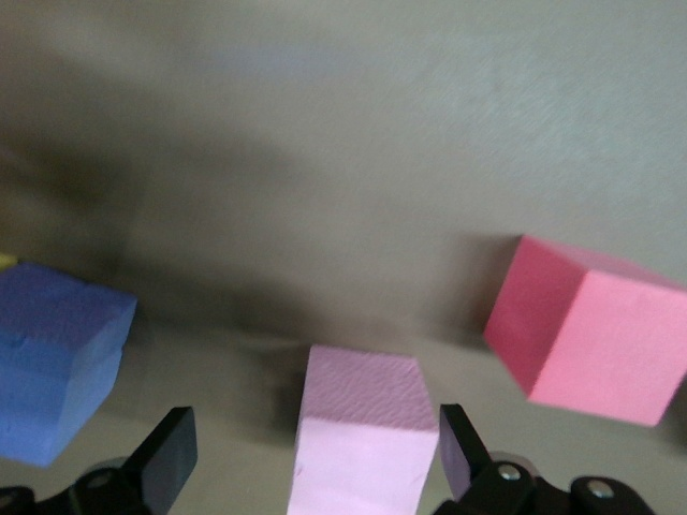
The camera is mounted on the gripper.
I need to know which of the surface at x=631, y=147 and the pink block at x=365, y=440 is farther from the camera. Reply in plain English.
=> The surface at x=631, y=147 is more distant.
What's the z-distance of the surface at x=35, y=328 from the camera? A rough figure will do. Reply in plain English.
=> It's roughly 0.17 meters from the lens.
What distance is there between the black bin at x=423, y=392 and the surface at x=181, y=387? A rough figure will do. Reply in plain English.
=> I don't see the black bin anywhere in the frame.
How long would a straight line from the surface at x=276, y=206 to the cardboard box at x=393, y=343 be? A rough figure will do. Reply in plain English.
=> I can't tell, because I don't see any cardboard box.
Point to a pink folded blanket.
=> I don't see any pink folded blanket in this image.
